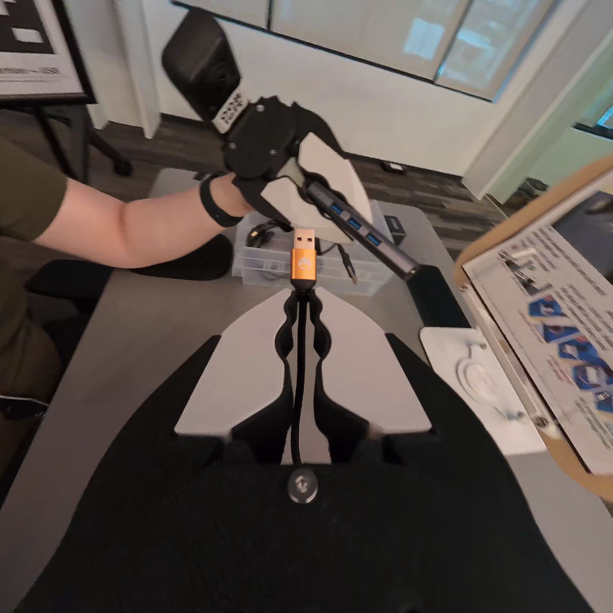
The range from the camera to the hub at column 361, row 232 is 19.6 cm.
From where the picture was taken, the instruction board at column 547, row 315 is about 31.0 cm away.
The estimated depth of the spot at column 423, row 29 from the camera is 214.3 cm.
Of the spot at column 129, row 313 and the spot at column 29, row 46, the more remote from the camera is the spot at column 29, row 46.
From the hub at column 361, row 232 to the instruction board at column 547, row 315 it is 28.2 cm.
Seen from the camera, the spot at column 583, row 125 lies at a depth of 288.2 cm.
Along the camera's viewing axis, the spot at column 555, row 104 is 226.7 cm out.
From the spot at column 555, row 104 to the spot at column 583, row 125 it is 112.3 cm.
